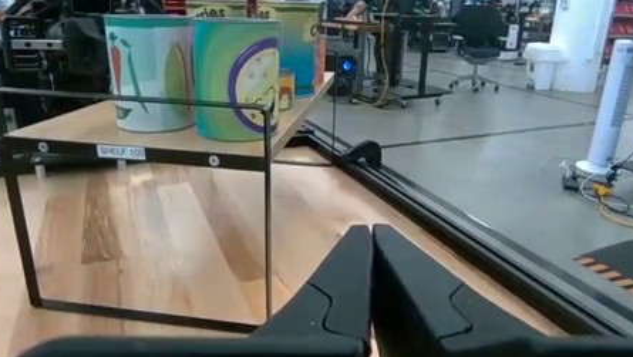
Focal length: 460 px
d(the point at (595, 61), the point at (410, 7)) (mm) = 1776
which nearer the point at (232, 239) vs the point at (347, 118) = point at (232, 239)
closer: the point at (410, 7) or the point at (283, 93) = point at (283, 93)
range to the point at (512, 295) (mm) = 406
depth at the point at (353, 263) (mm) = 82
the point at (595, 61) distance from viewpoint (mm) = 4159
